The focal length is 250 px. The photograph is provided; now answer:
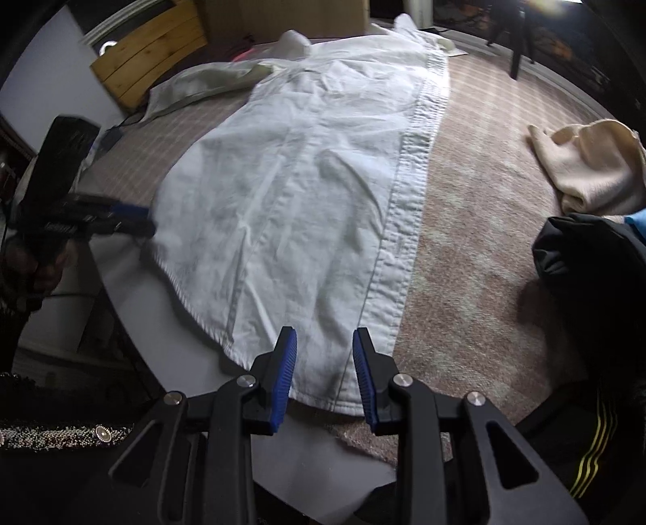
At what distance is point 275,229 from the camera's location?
0.179m

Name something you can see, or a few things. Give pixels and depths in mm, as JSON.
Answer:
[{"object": "round table", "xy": [162, 323], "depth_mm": 183}, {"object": "pink checked blanket", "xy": [464, 242], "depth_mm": 157}, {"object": "button placket", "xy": [408, 170], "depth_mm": 181}]

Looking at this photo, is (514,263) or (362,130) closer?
(514,263)

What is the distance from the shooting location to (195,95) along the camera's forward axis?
0.337 metres

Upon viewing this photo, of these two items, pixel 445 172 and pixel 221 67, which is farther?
pixel 221 67

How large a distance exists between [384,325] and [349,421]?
6.3cm

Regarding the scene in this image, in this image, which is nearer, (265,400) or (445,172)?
(265,400)

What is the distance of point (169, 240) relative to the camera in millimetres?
197

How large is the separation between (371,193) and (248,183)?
0.344ft

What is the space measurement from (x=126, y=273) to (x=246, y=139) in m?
0.197

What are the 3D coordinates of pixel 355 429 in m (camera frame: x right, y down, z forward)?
(0.019, 0.097, 0.128)

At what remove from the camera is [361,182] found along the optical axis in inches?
7.14

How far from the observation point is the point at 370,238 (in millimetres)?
165

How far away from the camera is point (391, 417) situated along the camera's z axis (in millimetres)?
66

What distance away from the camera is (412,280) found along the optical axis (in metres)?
0.157

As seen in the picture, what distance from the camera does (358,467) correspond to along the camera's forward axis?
117 millimetres

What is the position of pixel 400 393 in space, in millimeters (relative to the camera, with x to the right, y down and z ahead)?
(25, 40, 72)

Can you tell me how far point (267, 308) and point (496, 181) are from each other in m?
0.219
